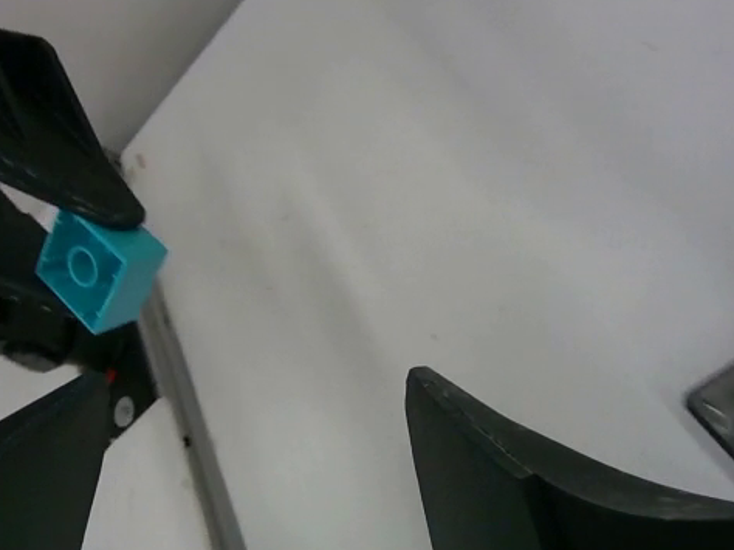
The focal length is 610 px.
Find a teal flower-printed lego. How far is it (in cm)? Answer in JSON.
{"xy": [98, 268], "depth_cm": 19.3}
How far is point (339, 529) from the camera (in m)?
0.42
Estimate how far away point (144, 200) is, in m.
0.69
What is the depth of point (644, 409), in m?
0.31
